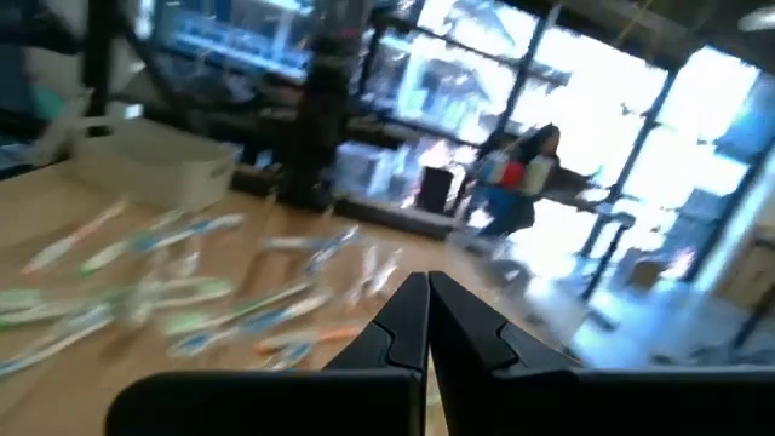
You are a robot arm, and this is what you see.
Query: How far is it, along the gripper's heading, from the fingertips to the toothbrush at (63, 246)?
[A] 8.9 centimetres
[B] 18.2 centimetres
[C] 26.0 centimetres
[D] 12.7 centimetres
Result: [C] 26.0 centimetres
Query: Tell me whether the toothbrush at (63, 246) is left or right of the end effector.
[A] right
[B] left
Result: [B] left
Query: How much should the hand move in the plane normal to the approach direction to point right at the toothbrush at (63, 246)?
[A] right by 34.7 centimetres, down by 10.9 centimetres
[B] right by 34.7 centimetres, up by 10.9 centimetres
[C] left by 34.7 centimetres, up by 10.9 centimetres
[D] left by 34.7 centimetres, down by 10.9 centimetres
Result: [D] left by 34.7 centimetres, down by 10.9 centimetres
